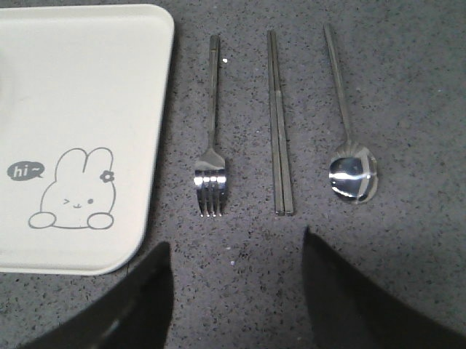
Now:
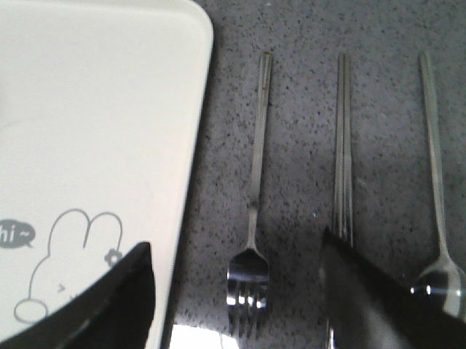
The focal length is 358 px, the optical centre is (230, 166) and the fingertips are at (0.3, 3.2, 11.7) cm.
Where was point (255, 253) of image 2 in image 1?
[214, 155]
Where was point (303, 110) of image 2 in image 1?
[245, 68]
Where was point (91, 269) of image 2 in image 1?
[90, 185]
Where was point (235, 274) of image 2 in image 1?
[200, 167]
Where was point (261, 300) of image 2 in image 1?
[221, 183]
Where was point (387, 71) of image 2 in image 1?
[302, 39]
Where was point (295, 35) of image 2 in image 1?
[235, 24]
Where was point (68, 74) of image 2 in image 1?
[64, 63]
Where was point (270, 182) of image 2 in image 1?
[224, 115]
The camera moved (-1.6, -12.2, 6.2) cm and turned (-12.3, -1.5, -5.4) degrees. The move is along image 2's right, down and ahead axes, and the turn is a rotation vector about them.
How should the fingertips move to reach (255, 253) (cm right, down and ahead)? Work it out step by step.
In image 1: (214, 155)
Lens distortion: small
With the camera's turn undone = (214, 155) rotated by (12.3, 1.5, 5.4) degrees = (228, 75)
Parallax in y = 75 − 253 = -178 px
Pixels from centre = 75 − 166 = -91 px
Depth = (focal length × move down − pixels from centre × move ahead) ÷ parallax = (358 × (-12.2) − (-91) × 6.2) ÷ (-178) = (-4367.6 − (-564.2)) ÷ (-178) = -3803.4 ÷ (-178) = 21.4 cm
Right of the camera = (x − centre x) × depth ÷ focal length = (255 − 230) × 21.4 ÷ 358 = 1.5 cm
Down from the camera = (y − centre y) × depth ÷ focal length = (253 − 166) × 21.4 ÷ 358 = 5.2 cm
Offset = (right, down, depth) − fingertips = (1.5, 5.2, 21.4) − (0.3, 3.2, 11.7) = (1.2, 2.0, 9.7) cm
Between the fingers? no
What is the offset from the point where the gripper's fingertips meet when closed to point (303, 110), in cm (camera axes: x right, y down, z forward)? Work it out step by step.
In image 1: (245, 68)
Lens distortion: small
With the camera's turn undone = (245, 68) rotated by (12.3, 1.5, 5.4) degrees = (270, -19)
Parallax in y = -19 − 110 = -129 px
Pixels from centre = -19 − 166 = -185 px
Depth = (focal length × move down − pixels from centre × move ahead) ÷ parallax = (358 × (-12.2) − (-185) × 6.2) ÷ (-129) = (-4367.6 − (-1147)) ÷ (-129) = -3220.6 ÷ (-129) = 25.0 cm
Right of the camera = (x − centre x) × depth ÷ focal length = (303 − 230) × 25.0 ÷ 358 = 5.1 cm
Down from the camera = (y − centre y) × depth ÷ focal length = (110 − 166) × 25.0 ÷ 358 = -3.9 cm
Offset = (right, down, depth) − fingertips = (5.1, -3.9, 25.0) − (0.3, 3.2, 11.7) = (4.8, -7.1, 13.3) cm
Between the fingers? no
